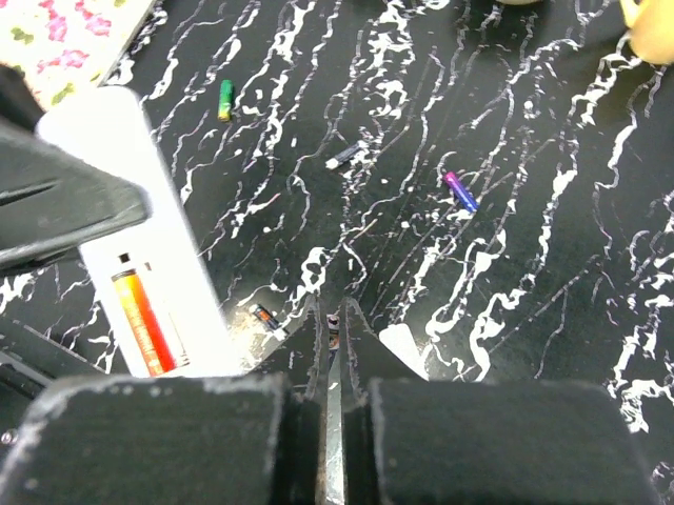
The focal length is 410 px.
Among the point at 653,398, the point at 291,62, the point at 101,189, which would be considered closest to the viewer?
the point at 101,189

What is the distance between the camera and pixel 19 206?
0.157 m

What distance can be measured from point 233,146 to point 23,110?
0.251 meters

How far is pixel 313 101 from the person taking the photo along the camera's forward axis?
1.413ft

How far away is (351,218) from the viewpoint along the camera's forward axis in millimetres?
405

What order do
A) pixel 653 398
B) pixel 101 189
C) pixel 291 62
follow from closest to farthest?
1. pixel 101 189
2. pixel 653 398
3. pixel 291 62

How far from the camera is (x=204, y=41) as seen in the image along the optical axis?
457 millimetres

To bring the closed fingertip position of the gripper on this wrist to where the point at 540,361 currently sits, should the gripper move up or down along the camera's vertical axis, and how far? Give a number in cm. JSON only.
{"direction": "down", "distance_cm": 7.4}

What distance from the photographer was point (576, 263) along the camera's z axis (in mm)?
377

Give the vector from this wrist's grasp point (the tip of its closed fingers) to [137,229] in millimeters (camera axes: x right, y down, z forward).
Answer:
(-80, -30, 15)

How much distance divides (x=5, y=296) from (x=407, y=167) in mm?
438

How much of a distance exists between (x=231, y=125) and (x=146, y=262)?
12.10 inches

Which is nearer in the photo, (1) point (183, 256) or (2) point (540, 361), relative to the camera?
(1) point (183, 256)

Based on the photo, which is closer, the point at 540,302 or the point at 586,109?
the point at 540,302

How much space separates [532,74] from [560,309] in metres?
0.236

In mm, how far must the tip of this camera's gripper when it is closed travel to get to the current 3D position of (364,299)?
244

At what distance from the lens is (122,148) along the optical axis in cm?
16.4

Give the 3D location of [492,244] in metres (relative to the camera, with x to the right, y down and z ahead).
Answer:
(0.142, -0.012, 0.387)

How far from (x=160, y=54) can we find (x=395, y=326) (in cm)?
39.5

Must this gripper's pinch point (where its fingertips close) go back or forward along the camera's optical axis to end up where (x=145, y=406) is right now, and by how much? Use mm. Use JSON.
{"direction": "back", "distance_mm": 116}

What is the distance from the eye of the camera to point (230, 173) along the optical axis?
16.79 inches

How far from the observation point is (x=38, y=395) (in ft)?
0.112

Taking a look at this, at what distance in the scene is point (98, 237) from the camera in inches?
6.27

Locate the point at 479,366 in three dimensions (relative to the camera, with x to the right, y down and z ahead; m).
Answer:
(0.125, 0.099, 0.370)

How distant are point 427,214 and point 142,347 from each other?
294 mm

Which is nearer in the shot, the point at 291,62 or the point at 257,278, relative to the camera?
the point at 257,278

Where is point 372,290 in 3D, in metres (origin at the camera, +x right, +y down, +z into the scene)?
(0.029, 0.032, 0.391)
